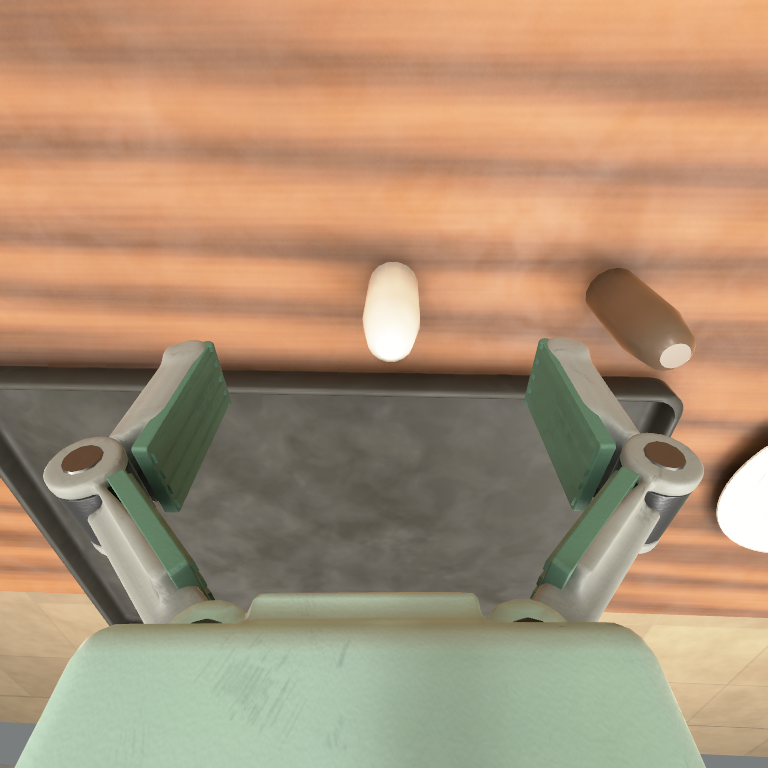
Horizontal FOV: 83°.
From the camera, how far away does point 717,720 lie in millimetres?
2641

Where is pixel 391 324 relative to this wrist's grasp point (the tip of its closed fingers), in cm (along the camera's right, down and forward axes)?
(0.6, -2.9, 10.3)

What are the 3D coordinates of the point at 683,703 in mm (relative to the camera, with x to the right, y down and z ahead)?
(1750, 1866, 2520)

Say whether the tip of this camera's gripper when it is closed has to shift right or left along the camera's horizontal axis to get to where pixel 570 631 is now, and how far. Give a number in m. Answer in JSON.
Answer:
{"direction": "right", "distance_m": 0.025}

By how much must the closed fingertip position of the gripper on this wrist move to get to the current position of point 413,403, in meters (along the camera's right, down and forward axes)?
(0.027, 0.021, 0.231)

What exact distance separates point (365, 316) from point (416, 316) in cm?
3.1

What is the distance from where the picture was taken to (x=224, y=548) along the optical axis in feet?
1.630

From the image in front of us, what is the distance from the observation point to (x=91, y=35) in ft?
0.786

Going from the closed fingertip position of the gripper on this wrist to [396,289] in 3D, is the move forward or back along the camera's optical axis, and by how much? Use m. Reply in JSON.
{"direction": "forward", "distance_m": 0.129}

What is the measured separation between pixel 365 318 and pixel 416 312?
3.1cm

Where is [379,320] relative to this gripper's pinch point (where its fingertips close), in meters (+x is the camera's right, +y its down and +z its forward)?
(0.000, -0.031, 0.107)

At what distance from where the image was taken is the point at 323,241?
0.983 ft

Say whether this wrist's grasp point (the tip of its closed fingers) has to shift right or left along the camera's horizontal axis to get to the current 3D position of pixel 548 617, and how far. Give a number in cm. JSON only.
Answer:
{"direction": "right", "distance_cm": 2.7}

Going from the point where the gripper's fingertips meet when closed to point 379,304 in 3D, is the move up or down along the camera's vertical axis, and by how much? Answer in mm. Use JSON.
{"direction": "up", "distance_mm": 42}

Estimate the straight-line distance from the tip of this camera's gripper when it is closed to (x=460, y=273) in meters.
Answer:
0.197

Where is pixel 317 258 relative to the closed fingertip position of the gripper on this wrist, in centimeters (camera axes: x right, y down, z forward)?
(-4.5, -8.5, 17.0)

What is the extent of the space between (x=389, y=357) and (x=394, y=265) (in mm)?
86

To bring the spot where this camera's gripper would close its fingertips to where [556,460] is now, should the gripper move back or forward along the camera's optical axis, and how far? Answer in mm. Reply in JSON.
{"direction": "back", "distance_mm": 20}

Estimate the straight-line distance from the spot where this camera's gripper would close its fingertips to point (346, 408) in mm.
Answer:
240

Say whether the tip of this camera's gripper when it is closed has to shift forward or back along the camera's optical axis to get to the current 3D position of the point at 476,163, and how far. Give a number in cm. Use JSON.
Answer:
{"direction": "forward", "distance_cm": 13.2}
